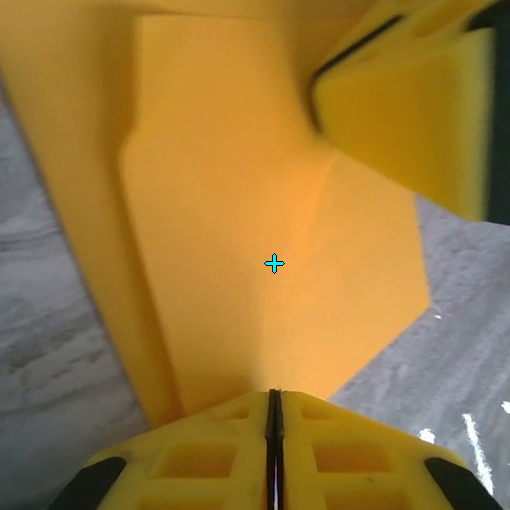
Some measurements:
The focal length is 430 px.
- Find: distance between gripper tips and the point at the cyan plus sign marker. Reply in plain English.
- From the fingertips, the distance to the point at the cyan plus sign marker comes to 0.033 m.
